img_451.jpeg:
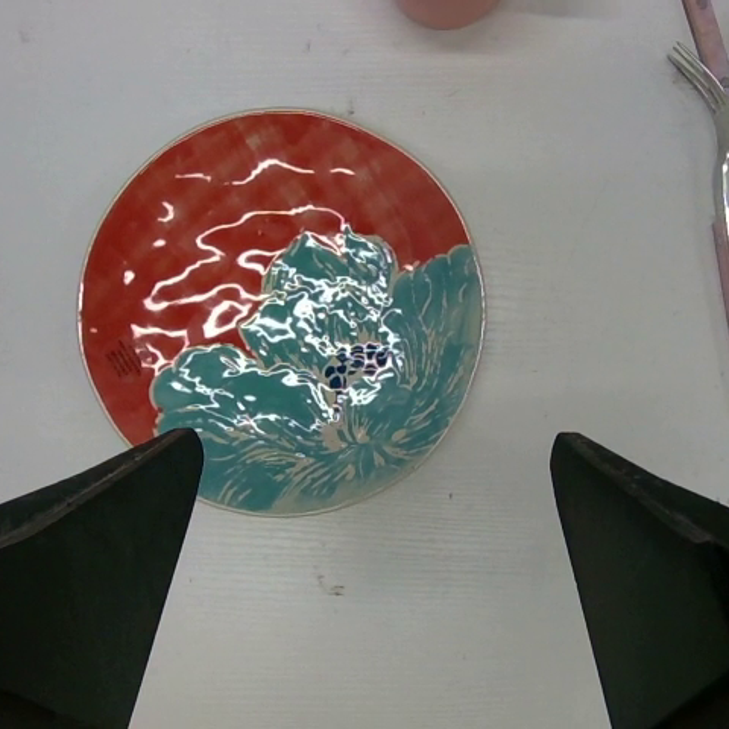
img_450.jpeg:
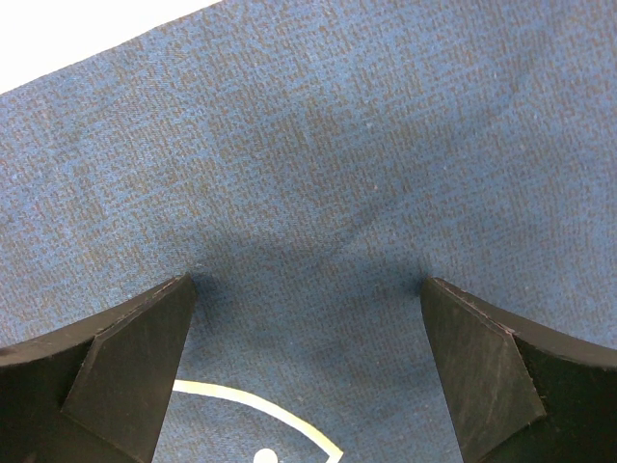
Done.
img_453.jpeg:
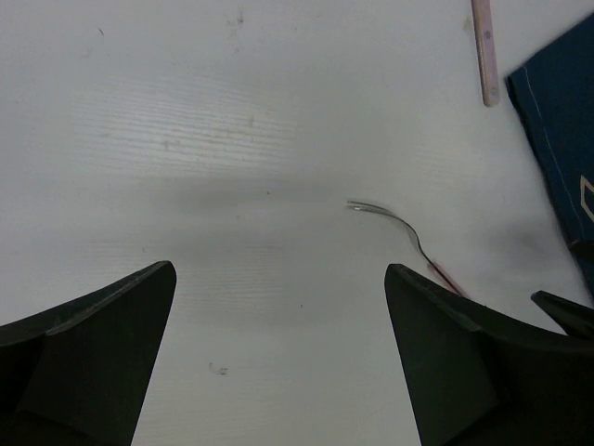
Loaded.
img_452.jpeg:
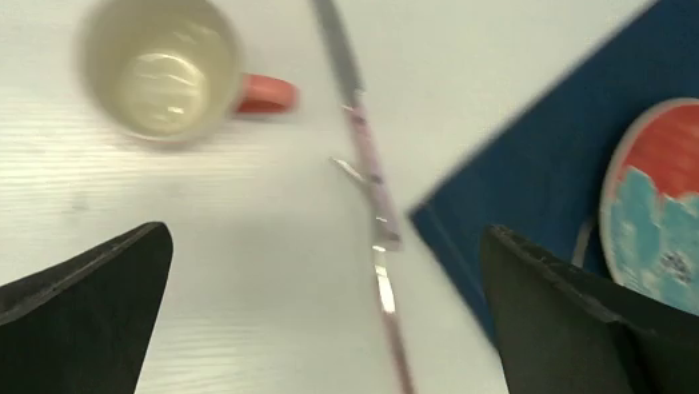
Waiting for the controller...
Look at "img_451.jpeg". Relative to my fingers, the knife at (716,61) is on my right.
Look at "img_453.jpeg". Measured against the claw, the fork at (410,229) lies right.
